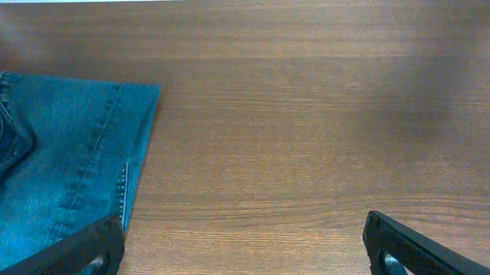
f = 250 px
1. What is the projected distance from the fingertips to the jeans at pixel x=75, y=126 along the approach direction?
9.3 inches
2. how far left-right is the jeans at pixel x=75, y=126 relative to the hand
Left: 9.1 inches
